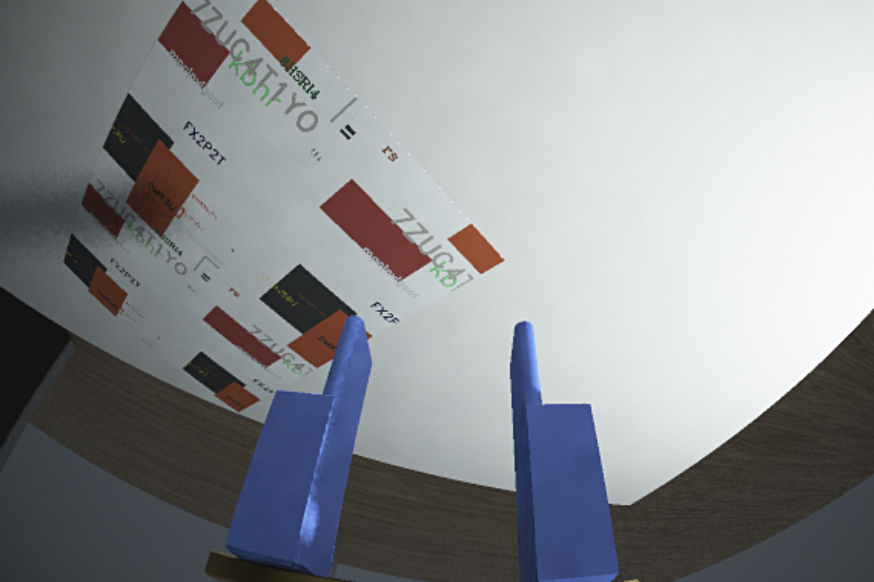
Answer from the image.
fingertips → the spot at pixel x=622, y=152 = 125 mm
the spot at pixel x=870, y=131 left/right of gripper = Right
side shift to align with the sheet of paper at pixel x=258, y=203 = 107 mm left
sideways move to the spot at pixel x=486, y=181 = 15 mm right
